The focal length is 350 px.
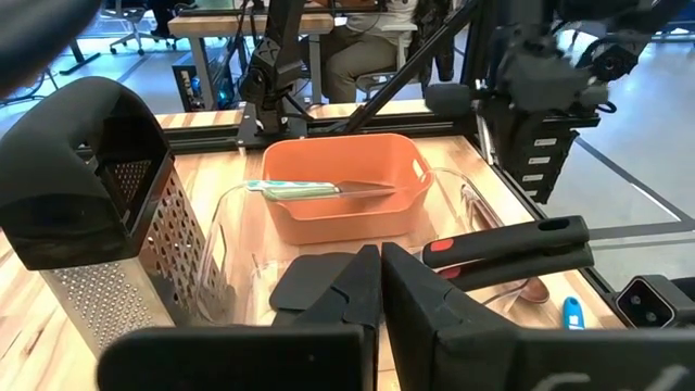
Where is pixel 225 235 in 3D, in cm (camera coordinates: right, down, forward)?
(-16.2, 4.7, 45.7)

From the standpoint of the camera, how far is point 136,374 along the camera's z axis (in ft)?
0.12

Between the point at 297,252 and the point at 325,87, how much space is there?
6.043ft

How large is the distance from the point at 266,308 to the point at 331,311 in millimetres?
325

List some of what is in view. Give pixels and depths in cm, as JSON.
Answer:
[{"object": "steel box grater", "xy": [119, 228], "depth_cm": 18.9}]

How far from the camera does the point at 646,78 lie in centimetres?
335.0

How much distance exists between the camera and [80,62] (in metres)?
3.75

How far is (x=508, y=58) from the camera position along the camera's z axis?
1.154ft

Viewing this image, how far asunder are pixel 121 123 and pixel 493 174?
509 mm

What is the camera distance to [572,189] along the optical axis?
1.93m

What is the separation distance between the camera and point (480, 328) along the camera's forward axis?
58 millimetres

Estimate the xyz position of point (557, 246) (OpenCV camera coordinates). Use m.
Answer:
(0.143, 0.033, 0.241)

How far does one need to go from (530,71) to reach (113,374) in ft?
1.26

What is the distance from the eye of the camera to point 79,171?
0.17 metres

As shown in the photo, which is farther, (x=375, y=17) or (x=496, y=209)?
(x=375, y=17)

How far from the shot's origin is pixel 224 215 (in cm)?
48.7

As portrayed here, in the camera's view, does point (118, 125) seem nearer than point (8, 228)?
No

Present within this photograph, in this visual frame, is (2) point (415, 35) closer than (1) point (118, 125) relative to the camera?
No
